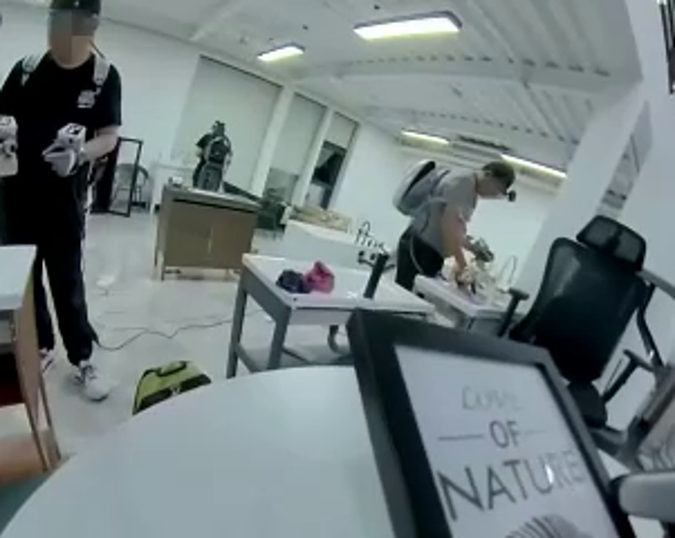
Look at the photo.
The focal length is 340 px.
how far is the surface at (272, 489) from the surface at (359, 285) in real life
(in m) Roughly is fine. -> It comes to 1.26 metres.
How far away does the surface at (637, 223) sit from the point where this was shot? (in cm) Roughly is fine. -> It's roughly 228 centimetres from the lens.
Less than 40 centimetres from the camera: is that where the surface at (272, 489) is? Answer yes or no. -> Yes
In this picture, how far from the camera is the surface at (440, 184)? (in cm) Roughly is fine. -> It's 217 centimetres away.
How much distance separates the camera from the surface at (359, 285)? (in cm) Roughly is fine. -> Its depth is about 141 centimetres.
